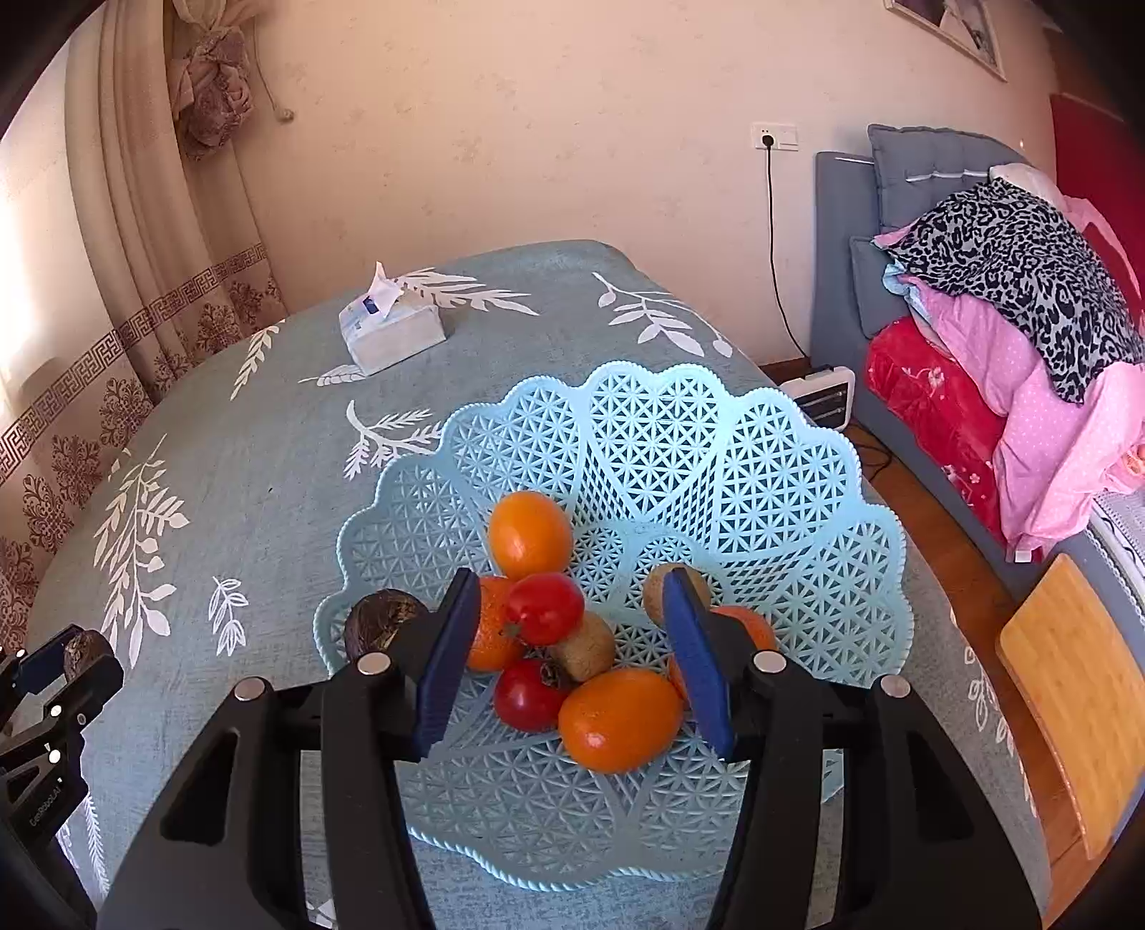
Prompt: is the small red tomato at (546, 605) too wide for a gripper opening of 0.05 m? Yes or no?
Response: no

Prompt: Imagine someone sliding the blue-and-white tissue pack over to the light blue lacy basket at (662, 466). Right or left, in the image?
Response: right

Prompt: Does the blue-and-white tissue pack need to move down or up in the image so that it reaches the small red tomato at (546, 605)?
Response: down

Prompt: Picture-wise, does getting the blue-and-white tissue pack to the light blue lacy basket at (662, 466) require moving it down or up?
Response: down

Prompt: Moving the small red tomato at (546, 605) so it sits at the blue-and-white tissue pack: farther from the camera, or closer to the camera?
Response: farther

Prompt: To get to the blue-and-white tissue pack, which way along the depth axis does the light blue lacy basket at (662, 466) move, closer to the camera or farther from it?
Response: farther

